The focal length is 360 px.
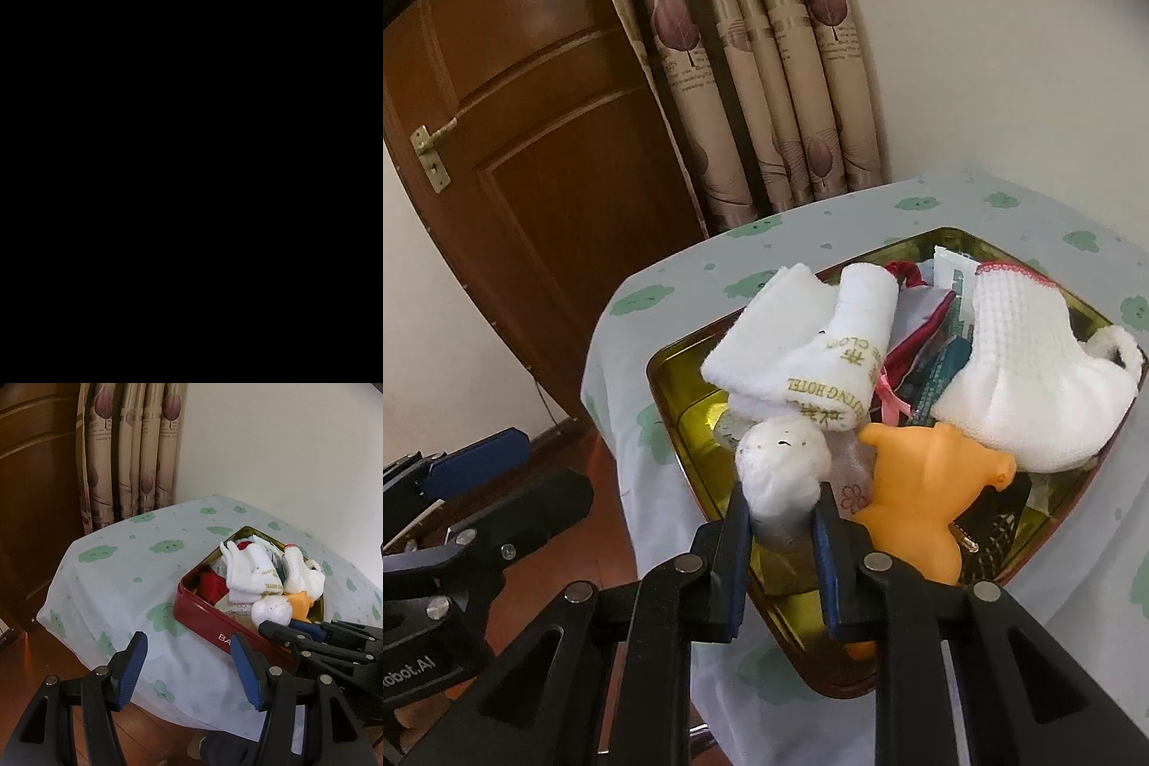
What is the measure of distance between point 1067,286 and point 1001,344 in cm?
22.7

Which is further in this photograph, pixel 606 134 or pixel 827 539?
pixel 606 134

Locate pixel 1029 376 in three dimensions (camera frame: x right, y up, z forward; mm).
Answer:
(99, 4, 111)

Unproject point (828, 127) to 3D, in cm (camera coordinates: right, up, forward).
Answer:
(12.1, 51.9, 59.7)

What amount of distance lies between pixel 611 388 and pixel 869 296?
0.681ft

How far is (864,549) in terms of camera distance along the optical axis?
3.22 inches

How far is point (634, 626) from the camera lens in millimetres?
54

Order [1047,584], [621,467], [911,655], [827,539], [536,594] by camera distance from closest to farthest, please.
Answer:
[911,655] < [827,539] < [1047,584] < [621,467] < [536,594]

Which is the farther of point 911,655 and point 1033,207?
point 1033,207

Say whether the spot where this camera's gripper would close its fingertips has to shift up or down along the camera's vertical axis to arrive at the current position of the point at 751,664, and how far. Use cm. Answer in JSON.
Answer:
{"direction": "down", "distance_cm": 7.3}

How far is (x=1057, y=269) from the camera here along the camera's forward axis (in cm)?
25.2

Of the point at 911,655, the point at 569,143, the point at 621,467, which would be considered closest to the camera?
the point at 911,655

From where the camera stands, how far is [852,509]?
0.116 m

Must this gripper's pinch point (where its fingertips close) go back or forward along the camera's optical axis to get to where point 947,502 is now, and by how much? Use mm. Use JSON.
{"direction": "back", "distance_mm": 29}

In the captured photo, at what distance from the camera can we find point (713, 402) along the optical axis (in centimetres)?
20.5

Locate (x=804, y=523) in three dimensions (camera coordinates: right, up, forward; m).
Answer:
(0.012, -0.042, 0.103)

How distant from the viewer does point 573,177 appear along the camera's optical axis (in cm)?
61.1

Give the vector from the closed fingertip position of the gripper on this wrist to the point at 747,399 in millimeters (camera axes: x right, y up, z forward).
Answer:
(-13, 36, 16)

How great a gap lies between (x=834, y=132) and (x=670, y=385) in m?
0.694

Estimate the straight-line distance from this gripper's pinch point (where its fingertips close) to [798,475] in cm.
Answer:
3.0

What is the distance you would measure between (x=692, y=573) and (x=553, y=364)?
3.227 feet

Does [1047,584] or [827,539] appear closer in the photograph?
[827,539]

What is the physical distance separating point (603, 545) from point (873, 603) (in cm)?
95.1

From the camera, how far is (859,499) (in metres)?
0.117

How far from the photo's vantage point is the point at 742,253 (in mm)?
349

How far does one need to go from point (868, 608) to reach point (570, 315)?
3.056 feet

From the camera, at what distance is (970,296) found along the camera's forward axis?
16.3 cm
